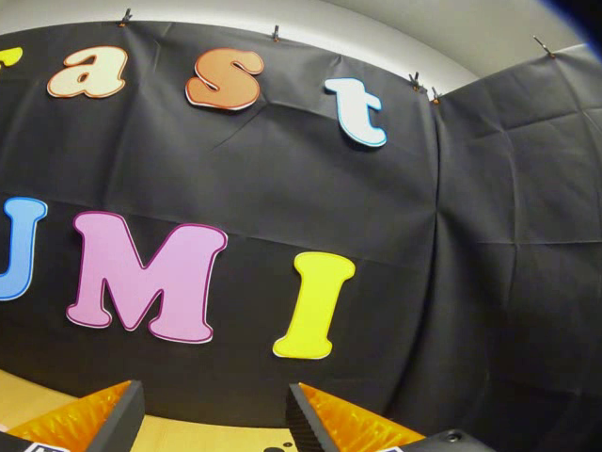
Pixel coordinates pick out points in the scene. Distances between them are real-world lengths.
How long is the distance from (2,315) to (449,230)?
1.260 m

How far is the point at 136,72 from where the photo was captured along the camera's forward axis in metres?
0.630

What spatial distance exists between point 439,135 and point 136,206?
38.23 inches

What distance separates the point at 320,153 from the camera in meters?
0.744

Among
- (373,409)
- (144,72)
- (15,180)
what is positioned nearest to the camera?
(15,180)

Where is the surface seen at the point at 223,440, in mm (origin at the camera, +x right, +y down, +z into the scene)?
(-152, 611, 566)

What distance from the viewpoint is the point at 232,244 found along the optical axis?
25.40 inches

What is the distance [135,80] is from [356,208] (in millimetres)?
682

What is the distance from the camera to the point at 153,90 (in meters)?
0.640

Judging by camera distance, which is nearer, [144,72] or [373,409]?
[144,72]

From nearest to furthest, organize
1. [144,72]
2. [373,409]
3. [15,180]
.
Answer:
[15,180] < [144,72] < [373,409]

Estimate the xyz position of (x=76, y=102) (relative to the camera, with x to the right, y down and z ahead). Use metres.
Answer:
(-0.530, -0.385, 0.550)

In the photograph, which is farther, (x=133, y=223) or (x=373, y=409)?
(x=373, y=409)

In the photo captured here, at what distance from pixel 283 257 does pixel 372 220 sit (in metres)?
0.262

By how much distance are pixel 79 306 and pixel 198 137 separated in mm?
530

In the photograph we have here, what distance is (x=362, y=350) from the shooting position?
729 mm

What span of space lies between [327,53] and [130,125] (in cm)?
68.4

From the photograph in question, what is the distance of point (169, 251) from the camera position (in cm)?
59.6

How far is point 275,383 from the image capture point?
25.97 inches

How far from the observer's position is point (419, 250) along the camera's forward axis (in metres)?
0.813

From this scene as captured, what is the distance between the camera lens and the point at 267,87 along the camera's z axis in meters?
0.736

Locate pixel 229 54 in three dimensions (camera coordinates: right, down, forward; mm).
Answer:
(-160, -569, 729)

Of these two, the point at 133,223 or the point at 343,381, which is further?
the point at 343,381
